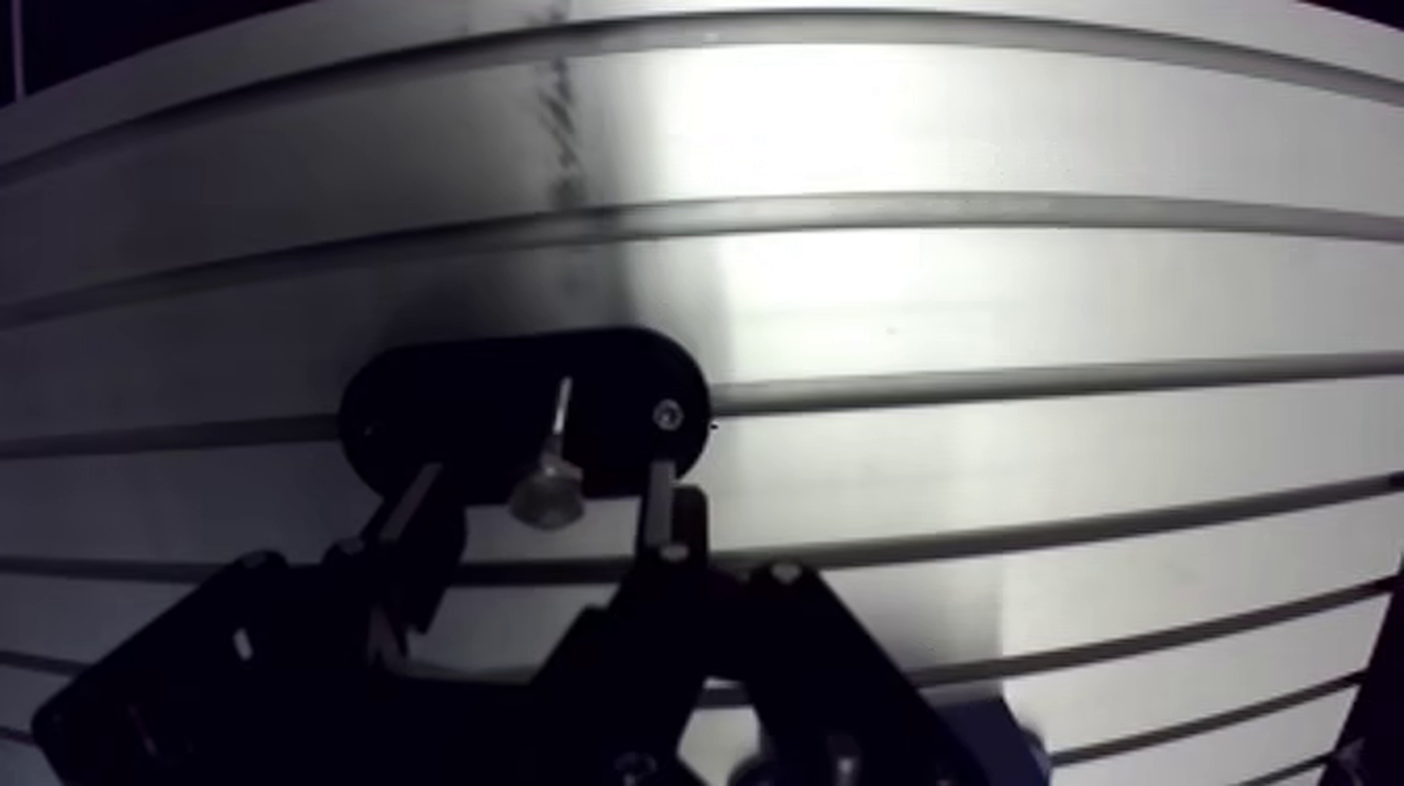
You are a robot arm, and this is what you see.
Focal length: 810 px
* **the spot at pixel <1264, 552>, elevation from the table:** 0 in
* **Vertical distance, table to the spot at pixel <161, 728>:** 5 in
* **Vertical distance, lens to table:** 8 in
